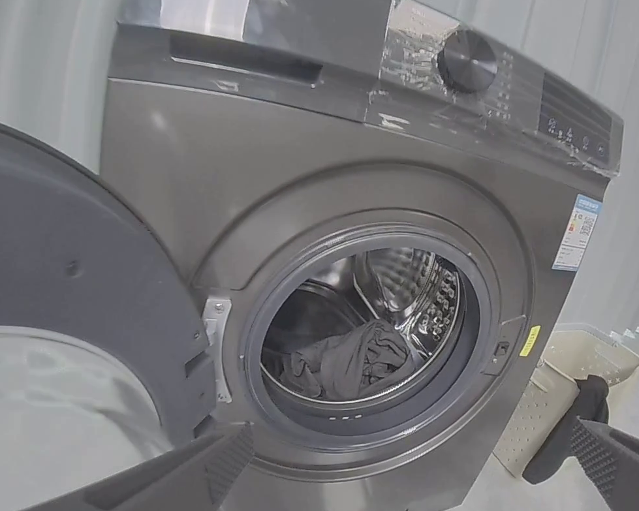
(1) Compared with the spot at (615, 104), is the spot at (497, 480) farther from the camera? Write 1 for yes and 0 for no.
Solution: 0
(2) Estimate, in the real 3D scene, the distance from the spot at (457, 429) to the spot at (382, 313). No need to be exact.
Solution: 31 centimeters
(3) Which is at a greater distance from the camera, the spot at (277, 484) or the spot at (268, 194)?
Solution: the spot at (277, 484)
